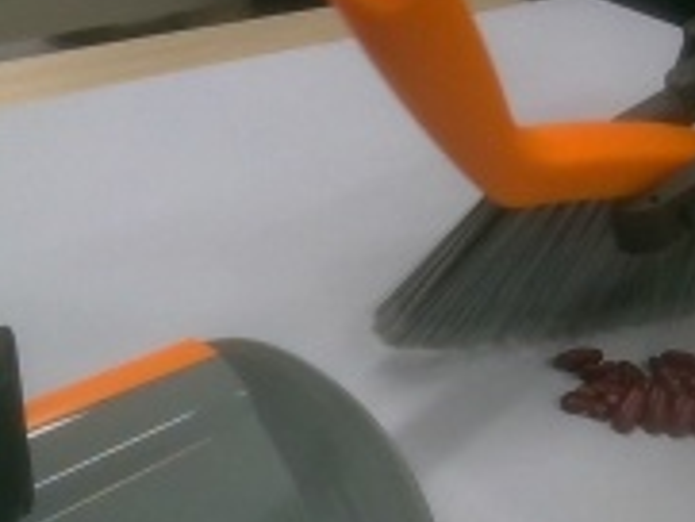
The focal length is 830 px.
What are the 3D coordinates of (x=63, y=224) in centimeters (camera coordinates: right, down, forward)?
(-10.9, -1.4, 31.5)

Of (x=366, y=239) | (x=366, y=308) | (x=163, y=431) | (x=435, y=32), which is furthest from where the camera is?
(x=366, y=239)

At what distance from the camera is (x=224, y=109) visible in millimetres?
422

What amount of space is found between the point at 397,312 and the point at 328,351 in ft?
0.100

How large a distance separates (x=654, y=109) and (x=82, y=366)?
0.200 metres

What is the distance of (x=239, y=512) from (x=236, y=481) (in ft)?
0.035

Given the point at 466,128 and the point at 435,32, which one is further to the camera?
the point at 466,128

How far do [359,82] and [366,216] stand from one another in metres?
0.151

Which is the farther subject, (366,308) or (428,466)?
(366,308)

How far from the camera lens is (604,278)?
0.940 ft

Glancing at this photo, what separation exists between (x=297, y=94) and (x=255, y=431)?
0.259m

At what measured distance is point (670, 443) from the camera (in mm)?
261

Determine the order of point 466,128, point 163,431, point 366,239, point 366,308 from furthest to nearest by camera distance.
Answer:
point 366,239, point 366,308, point 163,431, point 466,128

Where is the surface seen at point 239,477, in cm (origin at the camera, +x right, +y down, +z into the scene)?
(-2.9, 5.9, 22.1)

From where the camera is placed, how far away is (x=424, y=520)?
0.180 m

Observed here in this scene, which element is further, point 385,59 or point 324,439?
point 324,439

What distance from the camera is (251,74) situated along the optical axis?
46.5cm

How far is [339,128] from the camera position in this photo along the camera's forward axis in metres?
0.423

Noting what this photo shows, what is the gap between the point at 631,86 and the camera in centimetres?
53.9

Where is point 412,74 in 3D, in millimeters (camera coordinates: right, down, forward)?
(15, -42, 192)

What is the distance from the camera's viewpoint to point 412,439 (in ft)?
0.809

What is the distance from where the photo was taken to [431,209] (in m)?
0.366

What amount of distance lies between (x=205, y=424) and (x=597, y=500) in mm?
114
